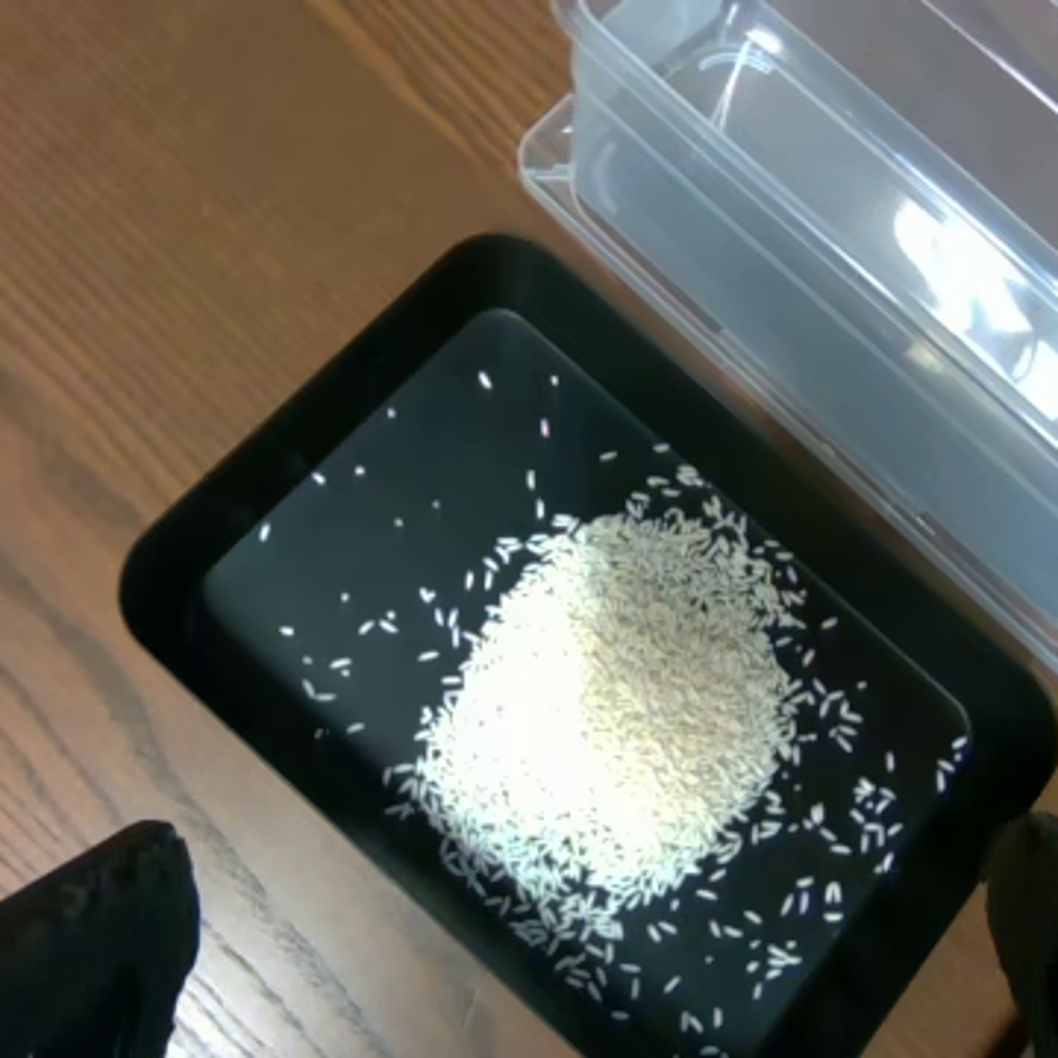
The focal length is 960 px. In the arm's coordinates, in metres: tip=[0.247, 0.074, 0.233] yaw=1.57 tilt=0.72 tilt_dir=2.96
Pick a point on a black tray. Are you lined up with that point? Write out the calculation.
Black tray: pixel (380, 533)
Where the gripper would land, going straight down: (478, 801)
Gap right in the picture ≈ -0.038 m
Gap up in the picture ≈ 0.092 m
Picture right, in the arm's axes = (cos(yaw), sin(yaw)) = (cos(1.57), sin(1.57)) = (0.001, 1.000)
Picture up, in the arm's axes = (-sin(yaw), cos(yaw)) = (-1.000, 0.001)
Move = gap right × picture right + gap up × picture up = -0.038 × (0.001, 1.000) + 0.092 × (-1.000, 0.001) = (-0.092, -0.038) m
Target = tip + move = (0.247, 0.074) + (-0.092, -0.038) = (0.155, 0.036) m
Distance to move = √((-0.092)² + (-0.038)²) = 0.100 m
Lined up (within 0.02 m)? 0.100 ≥ 0.02, so no
